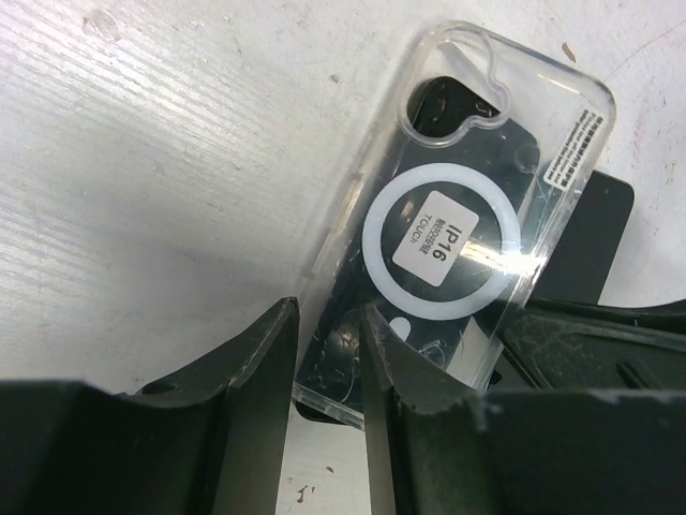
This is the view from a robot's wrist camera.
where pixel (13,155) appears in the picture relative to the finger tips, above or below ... above
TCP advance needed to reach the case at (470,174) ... 5 centimeters
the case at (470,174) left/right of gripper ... right
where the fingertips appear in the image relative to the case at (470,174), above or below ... below
